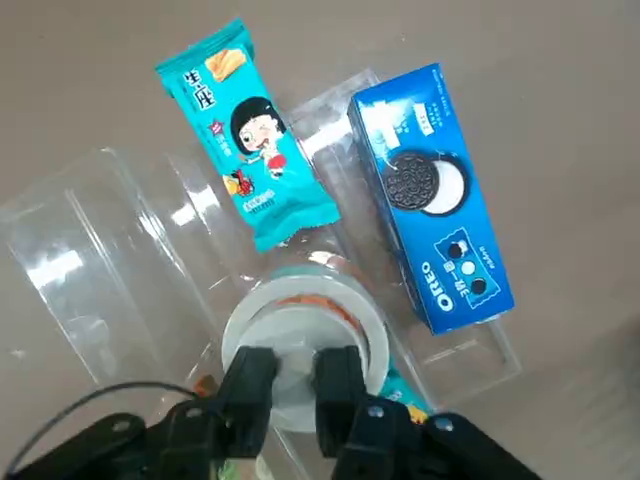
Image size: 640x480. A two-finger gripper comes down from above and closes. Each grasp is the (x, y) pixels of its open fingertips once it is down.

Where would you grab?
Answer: [[208, 172], [305, 121]]

